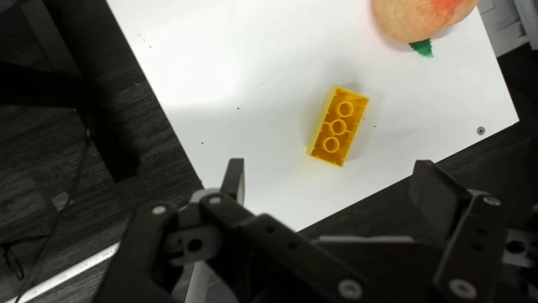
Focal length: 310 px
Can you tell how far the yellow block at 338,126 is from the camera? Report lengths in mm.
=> Depth: 277 mm.
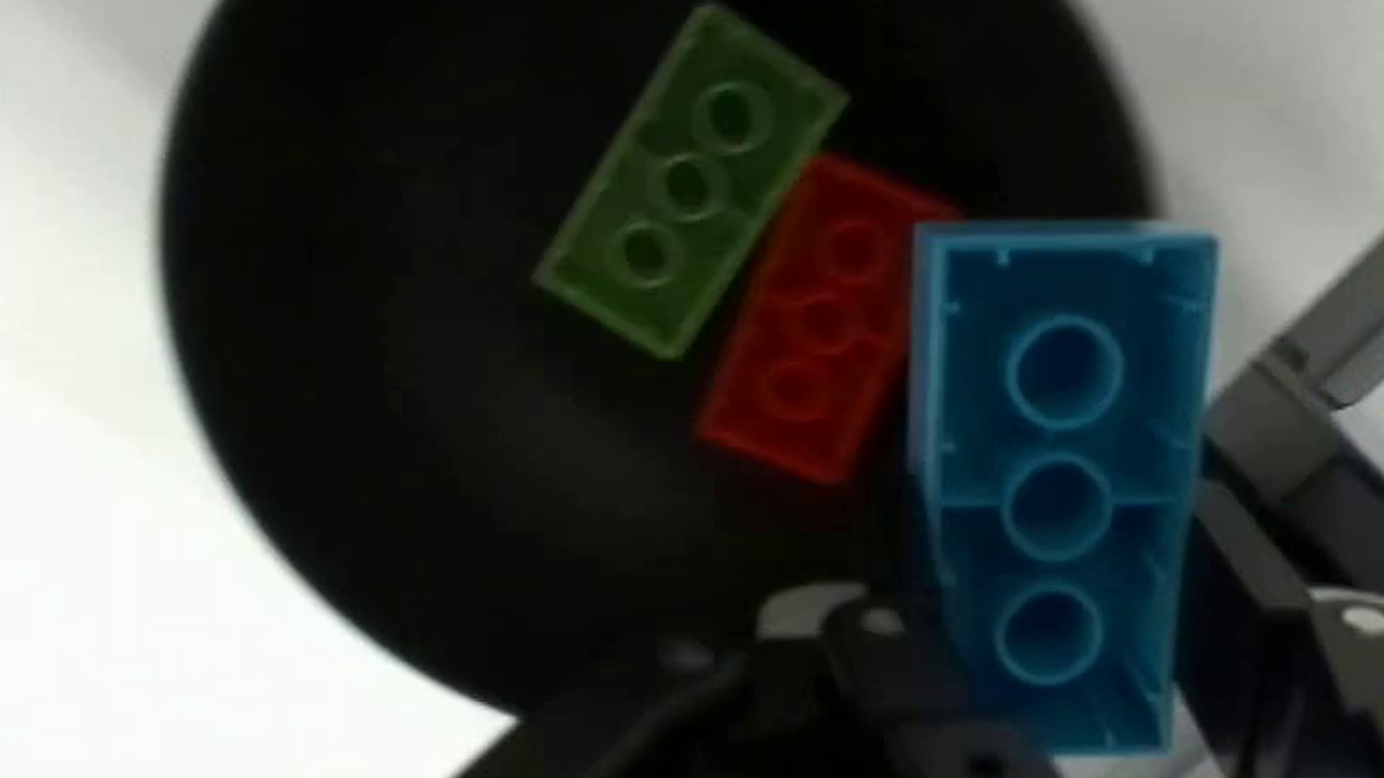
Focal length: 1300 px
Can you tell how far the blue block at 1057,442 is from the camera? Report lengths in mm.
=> Depth: 156 mm.
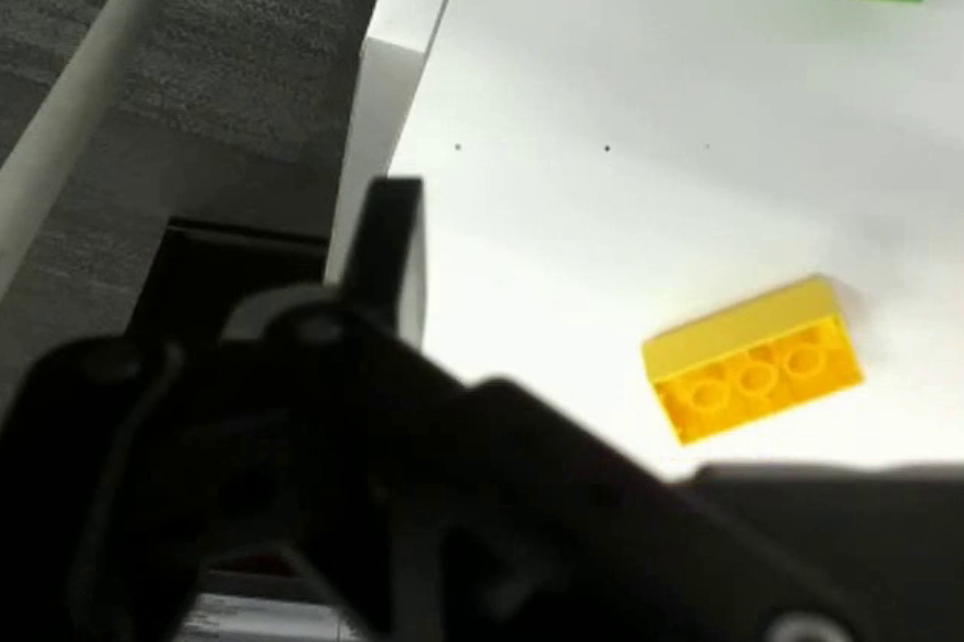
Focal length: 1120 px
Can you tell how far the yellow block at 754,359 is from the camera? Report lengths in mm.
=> Depth: 357 mm.
